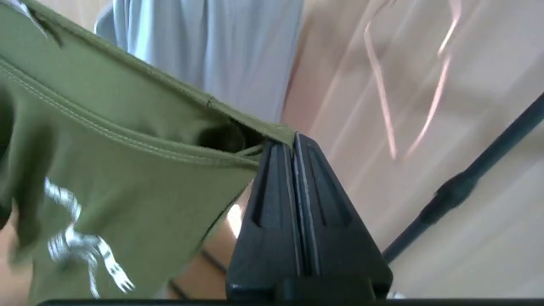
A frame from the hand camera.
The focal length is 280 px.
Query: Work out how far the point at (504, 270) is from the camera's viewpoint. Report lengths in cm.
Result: 75.0 cm
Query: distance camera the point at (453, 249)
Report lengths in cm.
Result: 78.2 cm
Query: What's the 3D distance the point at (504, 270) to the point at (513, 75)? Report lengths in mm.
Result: 548 mm
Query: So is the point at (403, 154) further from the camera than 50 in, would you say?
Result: No
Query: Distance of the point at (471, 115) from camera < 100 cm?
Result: Yes
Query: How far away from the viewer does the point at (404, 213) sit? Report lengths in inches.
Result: 30.6 in
